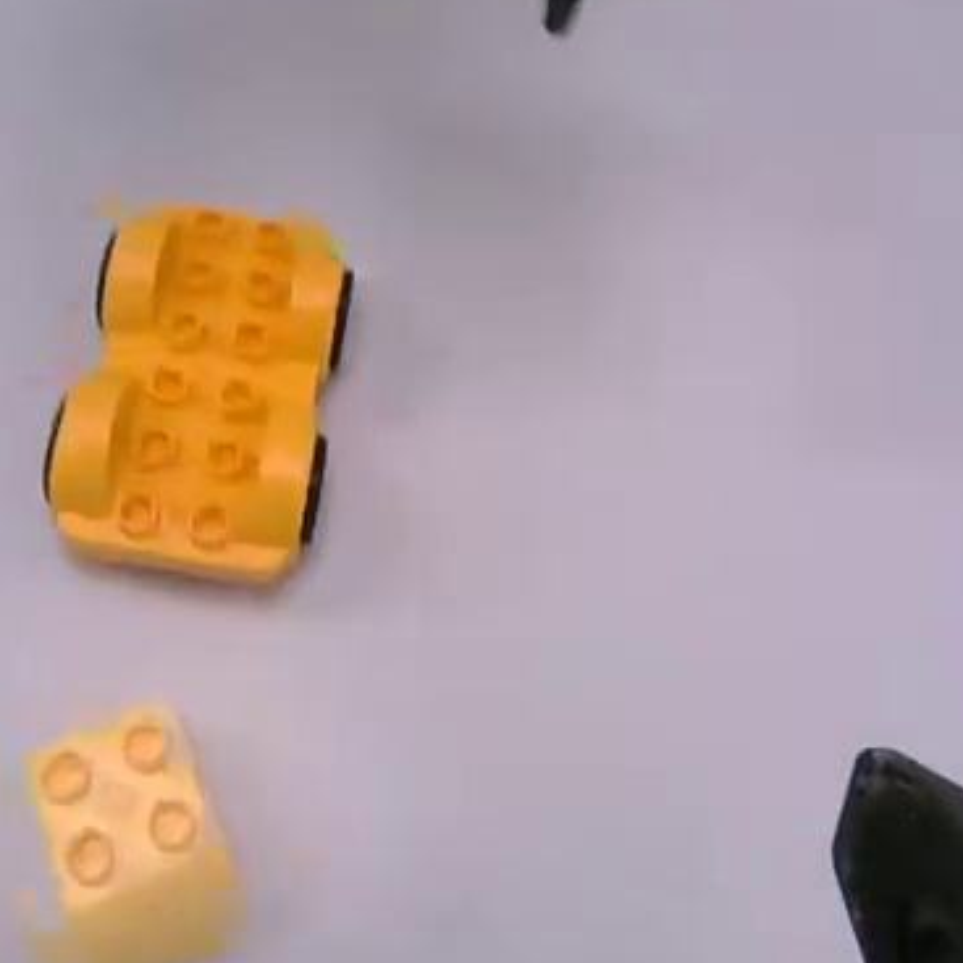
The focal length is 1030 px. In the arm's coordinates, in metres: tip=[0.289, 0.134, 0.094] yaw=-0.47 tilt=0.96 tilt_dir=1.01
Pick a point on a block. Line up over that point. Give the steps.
Block: pixel (135, 851)
Going straight down, the gripper lands at: (263, 916)
Gap right in the picture ≈ -0.026 m
Gap up in the picture ≈ 0.009 m
Picture right, in the arm's axes = (cos(yaw), sin(yaw)) = (cos(-0.47), sin(-0.47)) = (0.892, -0.453)
Picture up, in the arm's axes = (-sin(yaw), cos(yaw)) = (0.453, 0.892)
Move = gap right × picture right + gap up × picture up = -0.026 × (0.892, -0.453) + 0.009 × (0.453, 0.892) = (-0.019, 0.020) m
Target = tip + move = (0.289, 0.134) + (-0.019, 0.020) = (0.270, 0.154) m
Length of the move = √((-0.019)² + 0.020²) = 0.028 m
Already lined up (within 0.02 m)? 0.028 ≥ 0.02, so no
